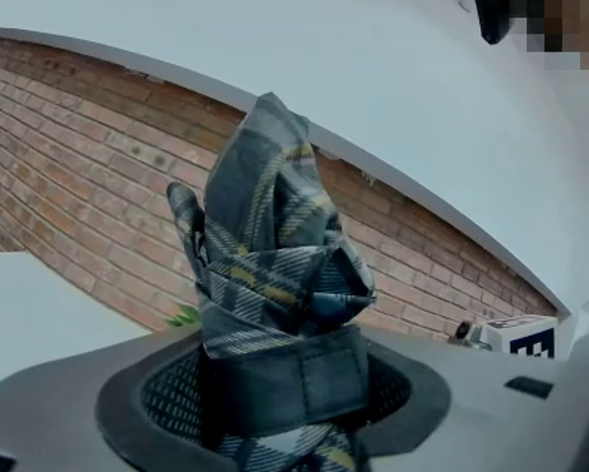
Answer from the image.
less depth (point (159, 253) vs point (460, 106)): Point (159, 253).
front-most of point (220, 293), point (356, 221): Point (220, 293).
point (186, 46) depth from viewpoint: 44 centimeters.
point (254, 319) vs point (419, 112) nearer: Point (254, 319).
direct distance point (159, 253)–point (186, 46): 59 centimeters.
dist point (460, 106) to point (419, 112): 25 centimeters.
